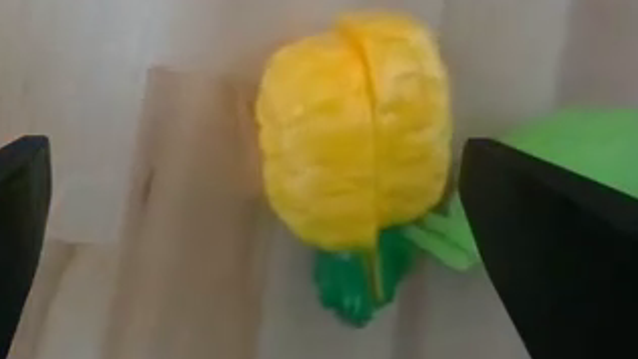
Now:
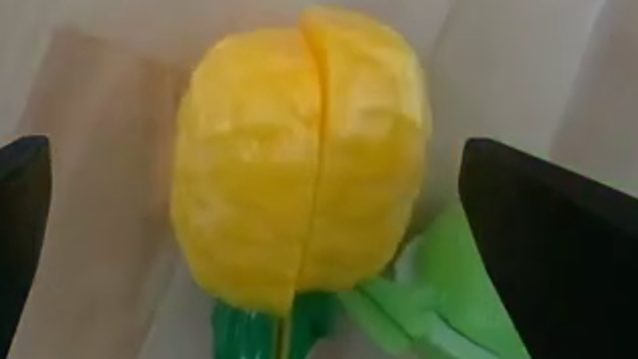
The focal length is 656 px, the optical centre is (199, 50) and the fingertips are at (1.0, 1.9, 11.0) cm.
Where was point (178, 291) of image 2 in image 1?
[280, 258]
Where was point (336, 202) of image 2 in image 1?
[391, 149]
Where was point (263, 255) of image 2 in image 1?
[346, 201]
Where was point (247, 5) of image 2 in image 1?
[291, 20]
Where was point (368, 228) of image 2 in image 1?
[419, 165]
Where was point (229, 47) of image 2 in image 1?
[286, 54]
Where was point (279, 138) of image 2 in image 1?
[340, 109]
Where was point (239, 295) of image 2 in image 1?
[333, 239]
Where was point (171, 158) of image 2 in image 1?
[257, 149]
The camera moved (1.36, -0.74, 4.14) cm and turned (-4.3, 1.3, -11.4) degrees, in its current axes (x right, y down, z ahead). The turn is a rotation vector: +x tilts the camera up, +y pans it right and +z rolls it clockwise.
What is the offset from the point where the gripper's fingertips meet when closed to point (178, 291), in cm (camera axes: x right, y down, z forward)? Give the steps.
In image 1: (280, 258)
Lens distortion: small
Corrected for the turn = (280, 258) rotated by (4.3, -1.3, 11.4) degrees = (227, 215)
Parallax in y = 215 - 291 = -76 px
Pixels from centre = 215 - 50 = 165 px
Depth = (focal length * move down - pixels from centre * move ahead) / parallax = (656 * (-0.74) - 165 * 4.14) / (-76) = (-485.44 - 683.1) / (-76) = -1168.54 / (-76) = 15.4 cm
Right of the camera = (x - centre x) * depth / focal length = (178 - 199) * 15.4 / 656 = -0.5 cm
Down from the camera = (y - centre y) * depth / focal length = (291 - 50) * 15.4 / 656 = 5.7 cm
Offset = (right, down, depth) - fingertips = (-0.5, 5.7, 15.4) - (1.0, 1.9, 11.0) = (-1.5, 3.8, 4.4) cm
Between the fingers? no
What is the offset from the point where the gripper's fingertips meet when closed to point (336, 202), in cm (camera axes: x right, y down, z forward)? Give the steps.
In image 1: (391, 149)
Lens distortion: small
Corrected for the turn = (391, 149) rotated by (4.3, -1.3, 11.4) degrees = (355, 133)
Parallax in y = 133 - 202 = -69 px
Pixels from centre = 133 - 50 = 83 px
Depth = (focal length * move down - pixels from centre * move ahead) / parallax = (656 * (-0.74) - 83 * 4.14) / (-69) = (-485.44 - 343.62) / (-69) = -829.06 / (-69) = 12.0 cm
Right of the camera = (x - centre x) * depth / focal length = (336 - 199) * 12.0 / 656 = 2.5 cm
Down from the camera = (y - centre y) * depth / focal length = (202 - 50) * 12.0 / 656 = 2.8 cm
Offset = (right, down, depth) - fingertips = (2.5, 2.8, 12.0) - (1.0, 1.9, 11.0) = (1.5, 0.9, 1.0) cm
Between the fingers? maybe
